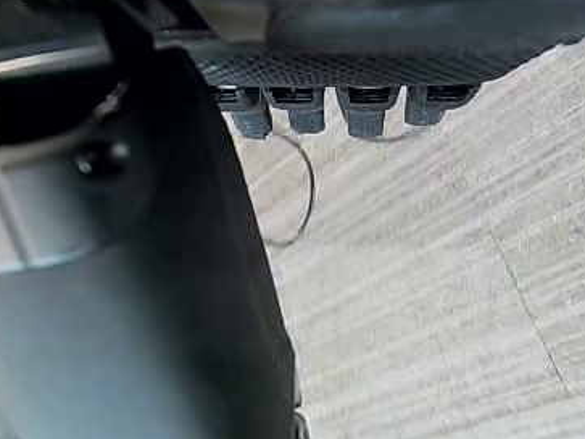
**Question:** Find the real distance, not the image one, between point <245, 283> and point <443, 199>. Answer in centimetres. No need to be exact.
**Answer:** 69

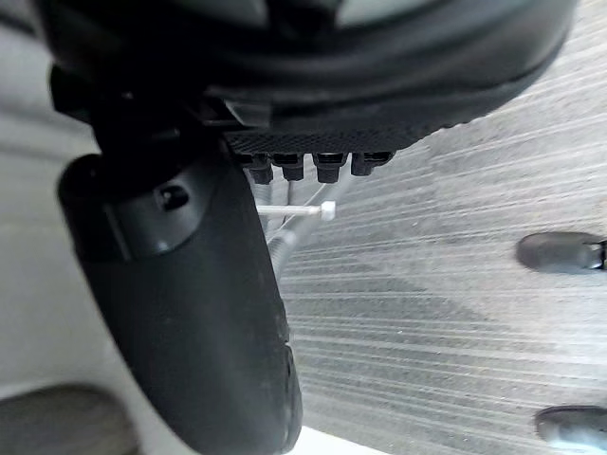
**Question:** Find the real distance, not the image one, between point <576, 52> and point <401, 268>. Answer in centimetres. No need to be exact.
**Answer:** 47

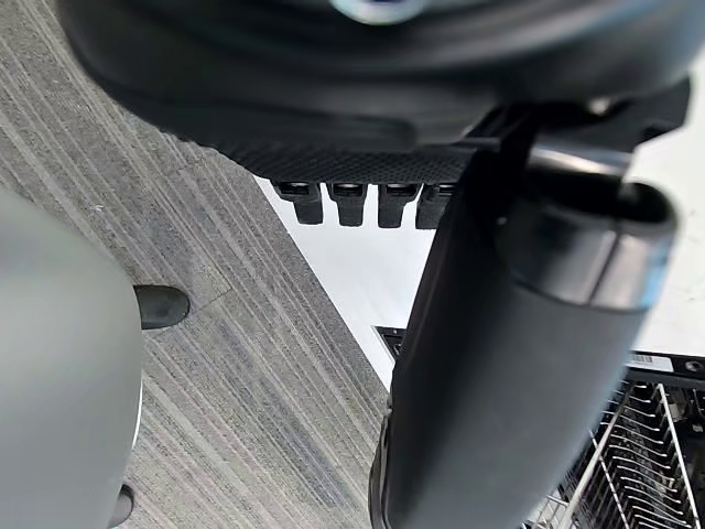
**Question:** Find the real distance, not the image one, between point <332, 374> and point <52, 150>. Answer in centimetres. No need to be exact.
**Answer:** 58

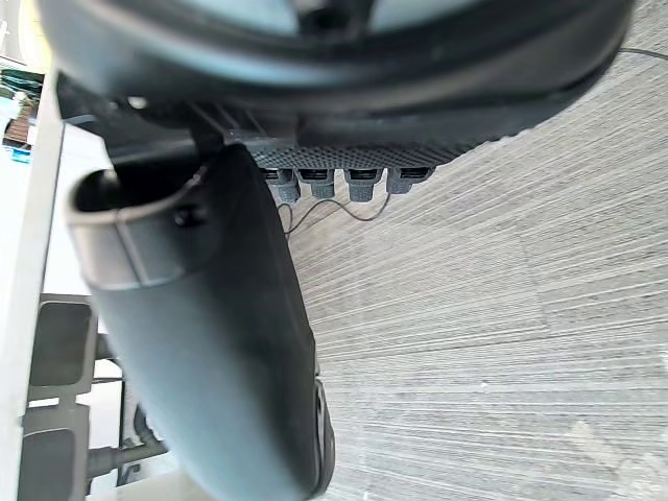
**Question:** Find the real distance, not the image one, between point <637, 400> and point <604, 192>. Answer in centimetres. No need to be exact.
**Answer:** 33

